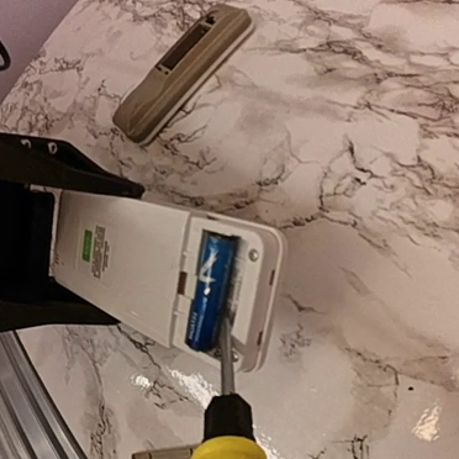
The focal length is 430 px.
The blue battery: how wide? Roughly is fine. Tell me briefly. It measures about 0.01 metres.
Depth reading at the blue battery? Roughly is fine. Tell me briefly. That's 0.15 metres.
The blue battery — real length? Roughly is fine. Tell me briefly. I make the blue battery about 0.04 metres.
